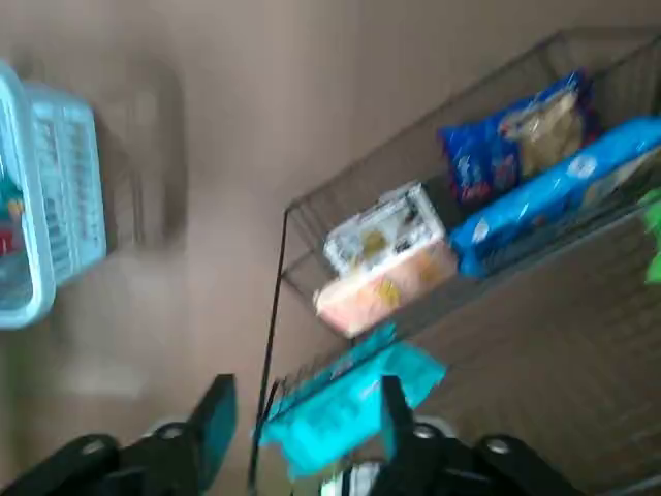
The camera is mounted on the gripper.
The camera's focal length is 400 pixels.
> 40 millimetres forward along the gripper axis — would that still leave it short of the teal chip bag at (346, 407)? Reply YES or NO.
YES
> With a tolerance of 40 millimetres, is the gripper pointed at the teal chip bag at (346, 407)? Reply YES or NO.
NO
